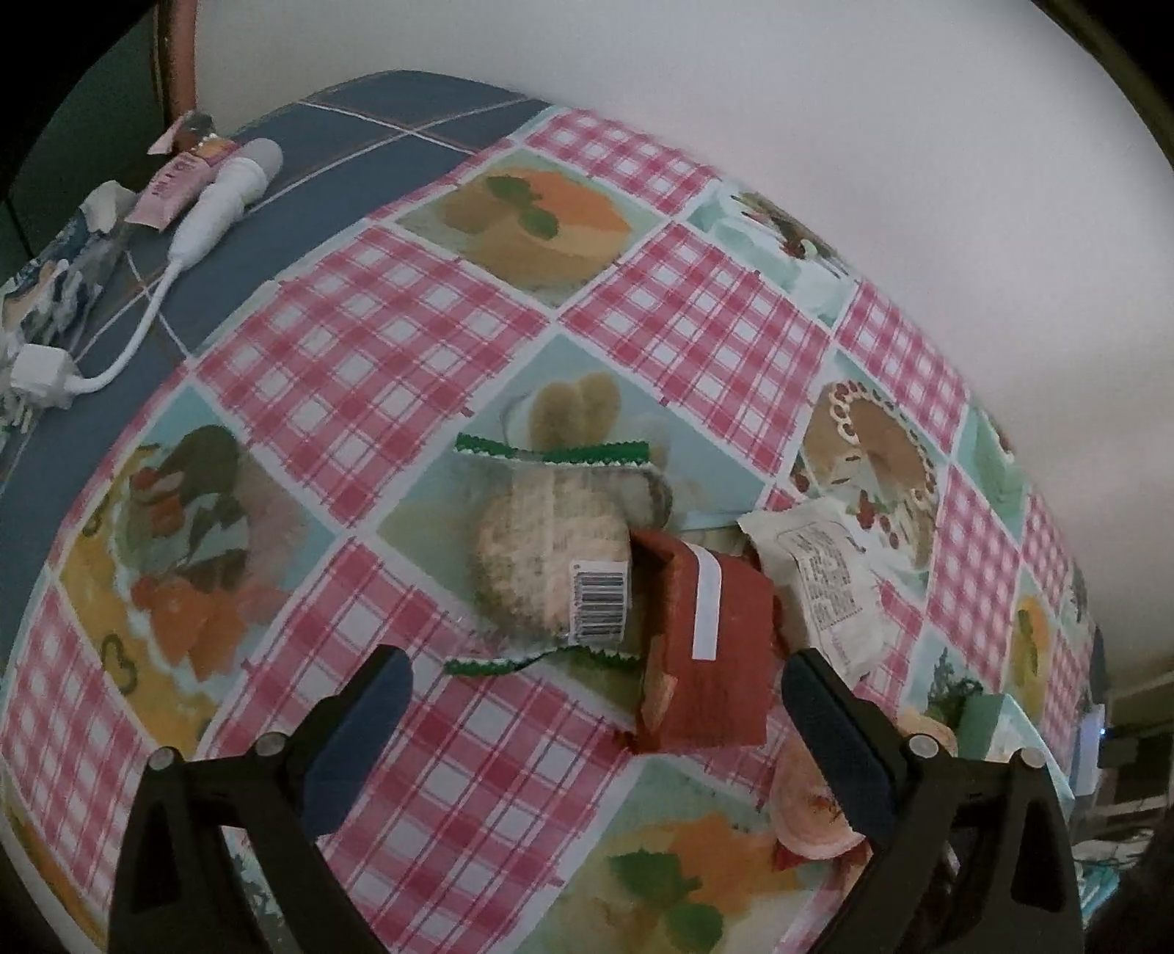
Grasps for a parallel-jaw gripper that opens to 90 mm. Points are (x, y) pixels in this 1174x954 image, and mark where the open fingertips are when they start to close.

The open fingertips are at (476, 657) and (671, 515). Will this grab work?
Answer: Yes

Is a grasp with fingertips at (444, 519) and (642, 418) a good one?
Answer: No

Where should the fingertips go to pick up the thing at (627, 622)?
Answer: [[525, 681], [714, 534]]

